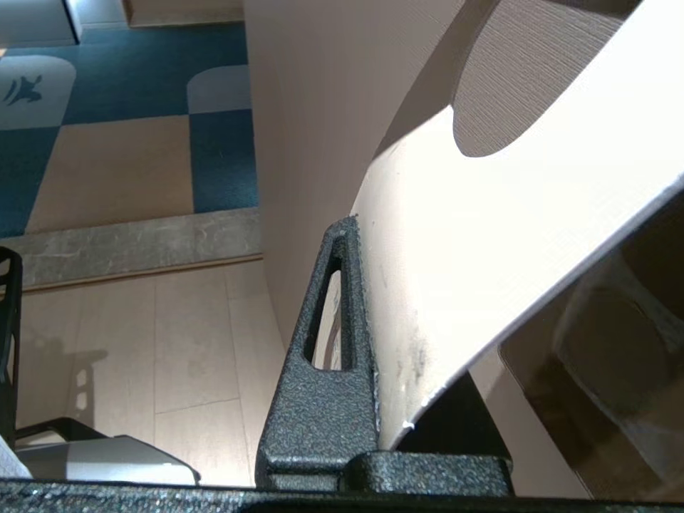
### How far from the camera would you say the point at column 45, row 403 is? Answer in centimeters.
The camera is 103.6 cm from the point at column 45, row 403.

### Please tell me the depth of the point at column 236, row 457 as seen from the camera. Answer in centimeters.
Looks like 97.8 cm.

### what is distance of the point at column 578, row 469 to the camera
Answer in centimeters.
That's 15.6 cm.

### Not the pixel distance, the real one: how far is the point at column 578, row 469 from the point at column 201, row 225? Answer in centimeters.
It's about 143.7 cm.

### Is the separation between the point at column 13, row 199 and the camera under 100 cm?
No.

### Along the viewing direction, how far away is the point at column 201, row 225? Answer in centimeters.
It's 147.7 cm away.

